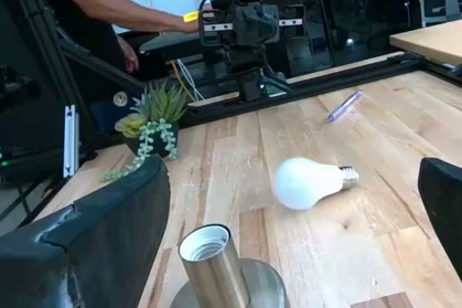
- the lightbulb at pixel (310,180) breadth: 5 centimeters.
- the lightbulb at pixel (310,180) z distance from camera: 39 centimeters.
